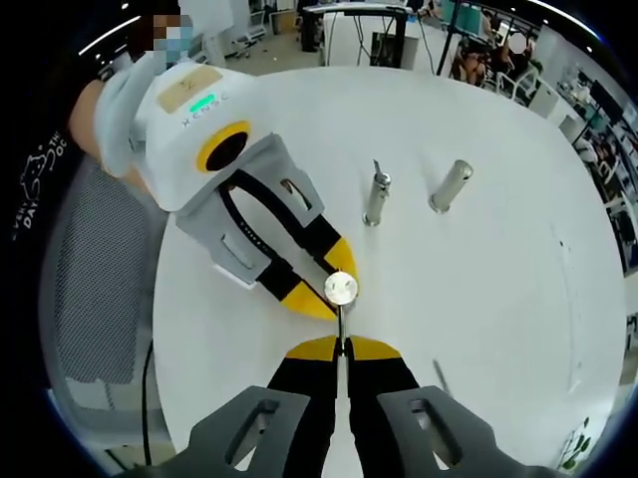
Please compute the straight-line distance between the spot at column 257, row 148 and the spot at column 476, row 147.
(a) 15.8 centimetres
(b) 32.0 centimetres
(b) 32.0 centimetres
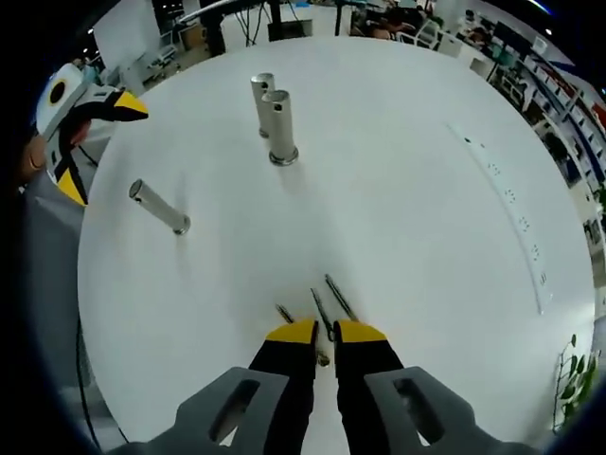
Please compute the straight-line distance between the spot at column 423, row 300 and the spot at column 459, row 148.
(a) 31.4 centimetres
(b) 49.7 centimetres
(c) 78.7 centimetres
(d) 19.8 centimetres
(d) 19.8 centimetres
